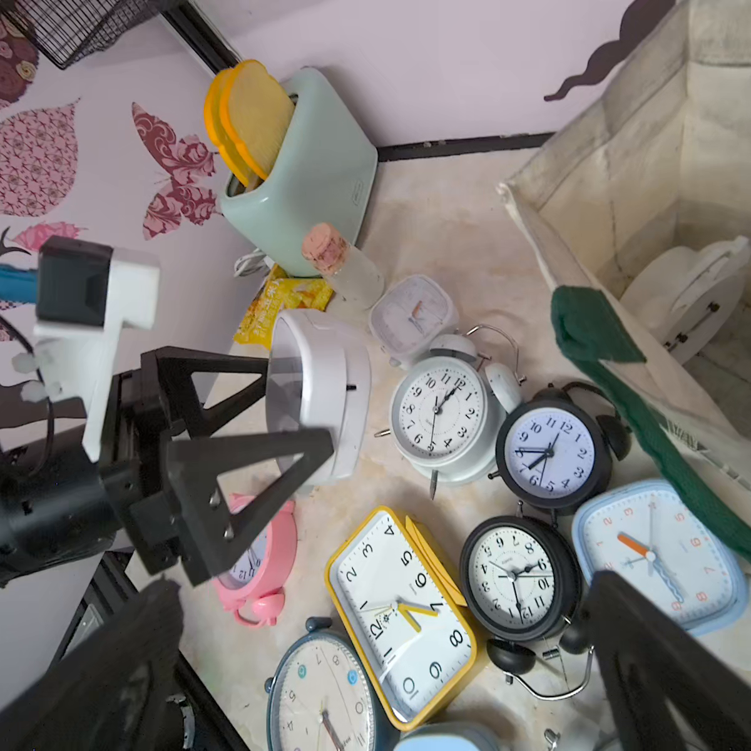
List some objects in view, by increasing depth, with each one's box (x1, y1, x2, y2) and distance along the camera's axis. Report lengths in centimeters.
light blue square clock: [572, 479, 748, 635]; 30.5 cm
yellow rectangular clock: [326, 506, 479, 731]; 36.9 cm
blue round alarm clock: [266, 617, 399, 751]; 38.4 cm
glass bottle with cork: [301, 223, 385, 309]; 51.9 cm
mint green toaster: [218, 68, 377, 277]; 55.4 cm
yellow snack packet: [233, 265, 334, 349]; 62.1 cm

